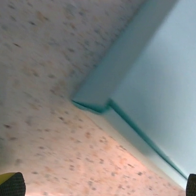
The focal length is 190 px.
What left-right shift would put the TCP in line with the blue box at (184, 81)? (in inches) right 1.9 inches
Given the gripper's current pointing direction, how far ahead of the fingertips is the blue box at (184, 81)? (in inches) 1.8 inches
